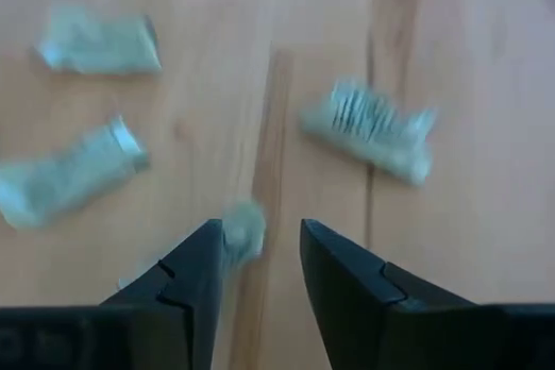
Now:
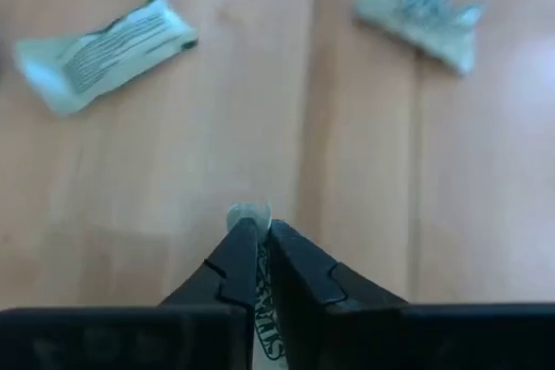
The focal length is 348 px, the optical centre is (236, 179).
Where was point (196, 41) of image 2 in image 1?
[149, 162]
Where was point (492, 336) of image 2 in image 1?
on the gripper
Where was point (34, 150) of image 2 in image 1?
out of view
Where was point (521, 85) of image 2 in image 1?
[487, 197]
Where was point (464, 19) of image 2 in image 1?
[412, 133]
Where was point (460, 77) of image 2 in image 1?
[416, 189]
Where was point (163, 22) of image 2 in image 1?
[118, 148]
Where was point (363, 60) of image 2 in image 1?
[310, 174]
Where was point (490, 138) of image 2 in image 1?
[454, 256]
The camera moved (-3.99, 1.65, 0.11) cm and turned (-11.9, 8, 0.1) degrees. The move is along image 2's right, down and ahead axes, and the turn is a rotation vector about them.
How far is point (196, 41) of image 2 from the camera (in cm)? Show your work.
In image 1: (149, 162)
Lens distortion: small
Without the rotation = (149, 162) rotated by (11.9, -8, -0.1) degrees = (91, 85)
Shift in x = 91 - 196 = -105 px
Pixels from centre = 91 - 236 = -145 px
Depth = (focal length · move right - pixels from centre · move ahead) / shift = (348 · (-3.99) - (-145) · 0.11) / (-105) = (-1388.52 - (-15.95)) / (-105) = -1372.57 / (-105) = 13.1 cm
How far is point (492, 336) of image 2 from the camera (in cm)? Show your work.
In image 1: it moves with the camera, so can't triangulate
Depth ≈ 3.5 cm
